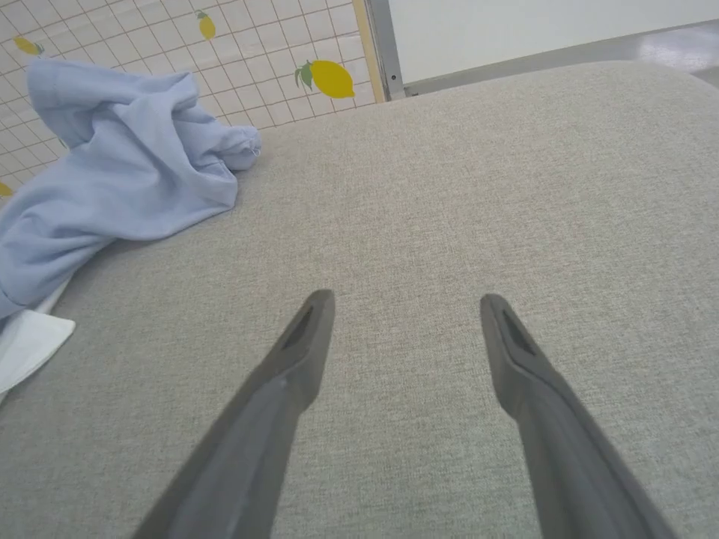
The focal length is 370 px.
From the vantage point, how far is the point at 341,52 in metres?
0.772

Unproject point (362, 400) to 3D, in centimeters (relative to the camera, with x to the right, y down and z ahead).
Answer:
(0.2, 6.2, 17.7)

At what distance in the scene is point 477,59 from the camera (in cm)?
94.8

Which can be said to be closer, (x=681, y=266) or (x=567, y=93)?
(x=681, y=266)

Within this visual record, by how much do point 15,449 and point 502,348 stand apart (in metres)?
0.266

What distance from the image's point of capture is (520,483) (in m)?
0.142

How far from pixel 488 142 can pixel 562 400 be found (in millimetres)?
254

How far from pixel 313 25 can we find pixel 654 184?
726 millimetres

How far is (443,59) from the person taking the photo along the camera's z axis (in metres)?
0.948

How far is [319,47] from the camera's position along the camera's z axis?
0.765m

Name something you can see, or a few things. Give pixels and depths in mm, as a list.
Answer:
- garment (100, 179): 288 mm
- white panel (550, 22): 880 mm

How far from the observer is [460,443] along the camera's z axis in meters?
0.156

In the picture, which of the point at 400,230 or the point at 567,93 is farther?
the point at 567,93

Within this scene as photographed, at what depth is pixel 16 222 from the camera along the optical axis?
0.892 ft

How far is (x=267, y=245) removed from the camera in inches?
10.16

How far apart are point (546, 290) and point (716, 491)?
4.11 inches

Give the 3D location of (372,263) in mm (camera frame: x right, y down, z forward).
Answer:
(9, -4, 226)

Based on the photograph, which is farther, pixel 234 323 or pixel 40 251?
pixel 40 251
